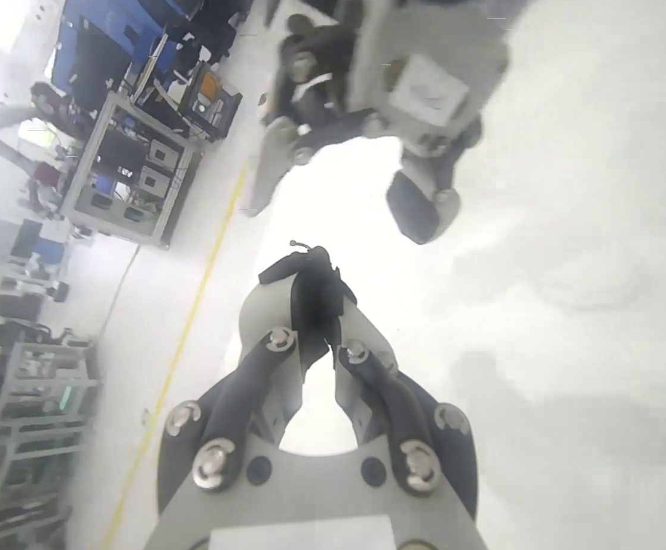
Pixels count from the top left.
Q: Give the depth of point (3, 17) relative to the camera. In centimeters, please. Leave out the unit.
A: 319.1
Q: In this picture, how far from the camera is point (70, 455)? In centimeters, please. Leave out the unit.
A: 284.5
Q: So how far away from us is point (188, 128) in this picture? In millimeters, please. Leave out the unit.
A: 2905
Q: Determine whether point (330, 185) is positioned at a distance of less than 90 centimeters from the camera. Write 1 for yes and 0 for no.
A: 1
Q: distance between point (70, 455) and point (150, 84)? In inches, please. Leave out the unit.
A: 162.1
